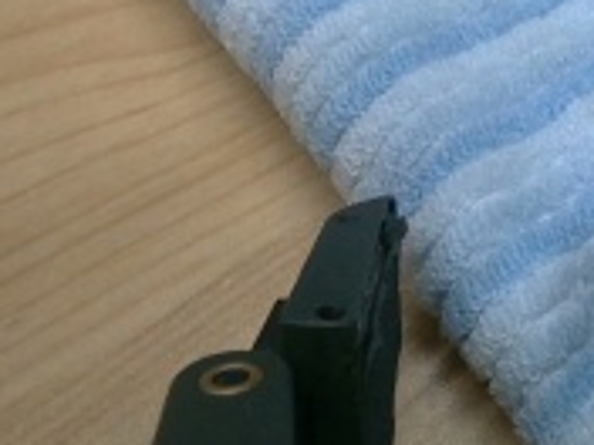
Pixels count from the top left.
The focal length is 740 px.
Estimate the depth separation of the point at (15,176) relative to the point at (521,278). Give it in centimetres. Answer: 5.0 centimetres.
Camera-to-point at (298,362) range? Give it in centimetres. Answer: 7.1 centimetres.
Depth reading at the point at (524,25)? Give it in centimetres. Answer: 11.5 centimetres.
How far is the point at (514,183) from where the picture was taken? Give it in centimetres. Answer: 9.6 centimetres.
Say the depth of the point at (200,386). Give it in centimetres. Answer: 6.9 centimetres.
